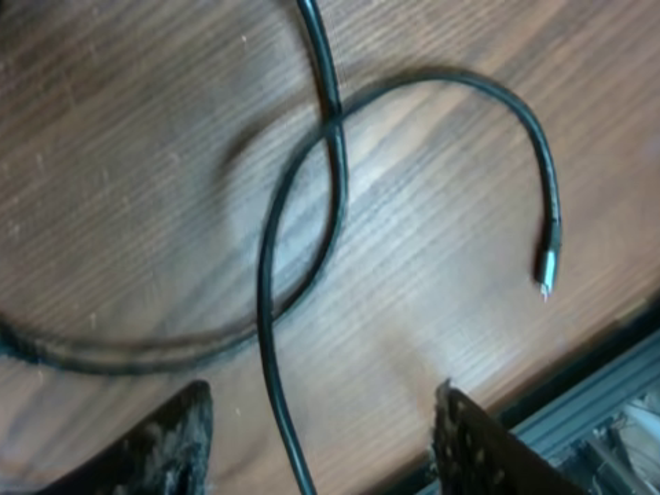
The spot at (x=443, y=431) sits 88 millimetres from the camera.
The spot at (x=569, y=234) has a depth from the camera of 222 millimetres.
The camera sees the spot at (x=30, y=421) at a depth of 177 millimetres.
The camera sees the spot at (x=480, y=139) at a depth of 177 millimetres.
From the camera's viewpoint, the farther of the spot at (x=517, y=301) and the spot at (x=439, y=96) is the spot at (x=517, y=301).
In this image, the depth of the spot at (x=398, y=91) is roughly 157 millimetres.
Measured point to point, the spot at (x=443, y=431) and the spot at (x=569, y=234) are 171 millimetres apart.
